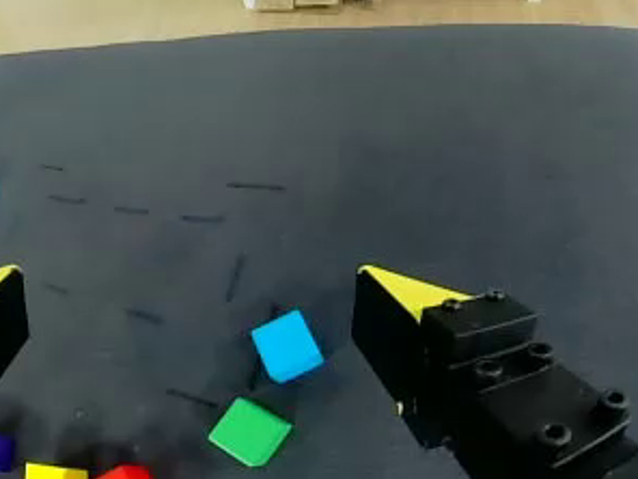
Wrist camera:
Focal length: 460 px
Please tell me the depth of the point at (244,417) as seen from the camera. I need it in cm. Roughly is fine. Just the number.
24

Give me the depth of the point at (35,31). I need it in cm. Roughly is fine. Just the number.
193

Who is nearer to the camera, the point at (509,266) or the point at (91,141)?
point at (509,266)

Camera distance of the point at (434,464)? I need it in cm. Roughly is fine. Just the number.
24

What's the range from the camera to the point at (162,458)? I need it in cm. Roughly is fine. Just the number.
26

